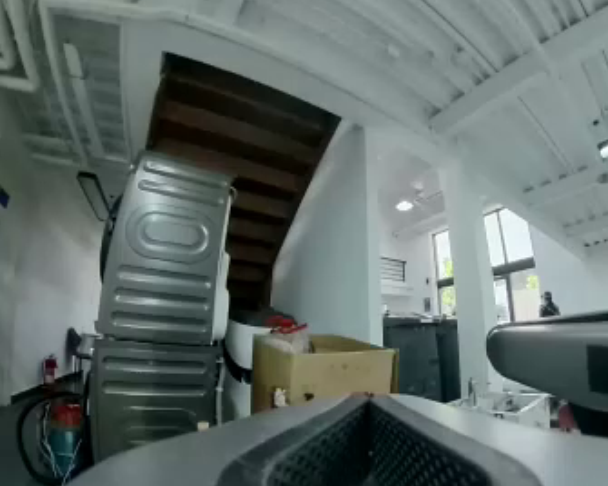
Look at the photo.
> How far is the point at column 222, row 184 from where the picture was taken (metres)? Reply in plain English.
About 1.36m.
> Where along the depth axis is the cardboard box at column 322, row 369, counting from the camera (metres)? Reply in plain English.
Roughly 1.02m from the viewpoint.
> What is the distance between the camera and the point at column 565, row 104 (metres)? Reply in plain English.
Looks like 1.46m.
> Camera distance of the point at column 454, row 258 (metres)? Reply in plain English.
Depth: 1.88m.
